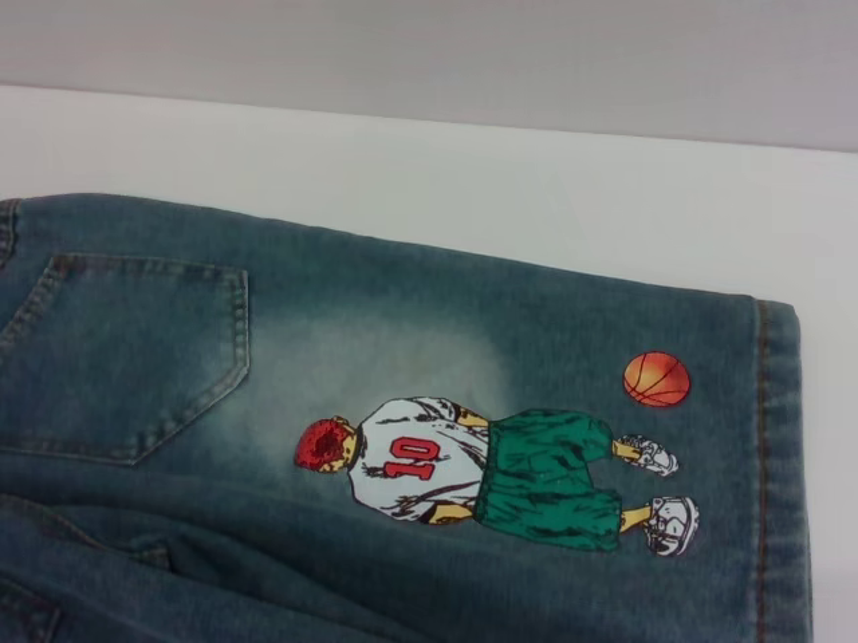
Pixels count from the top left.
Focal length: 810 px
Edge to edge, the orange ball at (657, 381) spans 2.7 centimeters.
